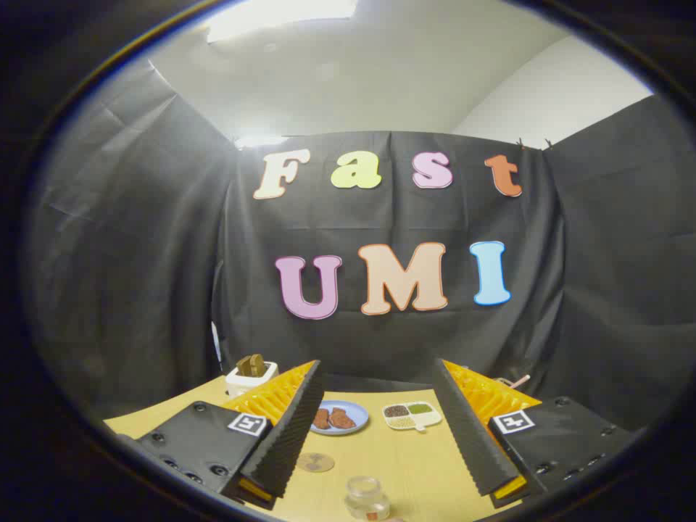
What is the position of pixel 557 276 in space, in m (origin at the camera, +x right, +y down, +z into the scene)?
(0.942, 0.071, 0.763)

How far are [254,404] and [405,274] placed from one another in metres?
0.898

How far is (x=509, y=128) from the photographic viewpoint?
4.019 ft

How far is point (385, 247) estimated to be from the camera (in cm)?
97.2

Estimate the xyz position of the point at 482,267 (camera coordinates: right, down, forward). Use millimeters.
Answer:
(555, 29, 873)

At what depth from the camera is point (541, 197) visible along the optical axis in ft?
2.762

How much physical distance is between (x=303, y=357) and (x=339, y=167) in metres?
1.044

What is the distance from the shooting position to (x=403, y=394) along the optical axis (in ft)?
2.324

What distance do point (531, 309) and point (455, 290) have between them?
385 millimetres

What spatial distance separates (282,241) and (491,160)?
3.749 ft

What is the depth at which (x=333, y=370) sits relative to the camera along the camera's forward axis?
958 mm

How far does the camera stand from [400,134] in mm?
1081

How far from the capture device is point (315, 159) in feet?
3.750

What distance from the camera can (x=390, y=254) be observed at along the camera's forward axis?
3.159 ft

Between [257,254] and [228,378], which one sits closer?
[228,378]

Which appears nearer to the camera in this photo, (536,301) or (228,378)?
(228,378)

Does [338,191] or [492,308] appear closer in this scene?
[492,308]

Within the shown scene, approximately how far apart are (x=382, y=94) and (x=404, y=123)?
533 mm

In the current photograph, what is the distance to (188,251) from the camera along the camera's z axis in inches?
36.80

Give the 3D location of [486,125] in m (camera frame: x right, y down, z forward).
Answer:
(1.187, -1.459, 1.548)

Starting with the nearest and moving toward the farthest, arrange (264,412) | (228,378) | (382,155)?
(264,412), (228,378), (382,155)

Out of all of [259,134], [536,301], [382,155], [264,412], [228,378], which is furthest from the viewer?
[259,134]

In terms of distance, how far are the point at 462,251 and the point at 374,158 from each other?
674mm
